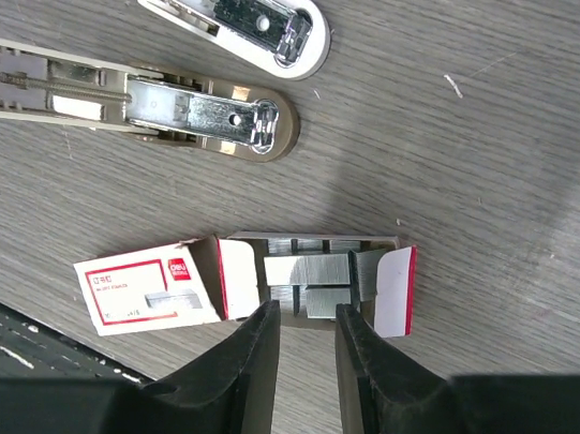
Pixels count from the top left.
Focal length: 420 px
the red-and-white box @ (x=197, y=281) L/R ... left
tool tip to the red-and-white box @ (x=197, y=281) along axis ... 2.2 centimetres
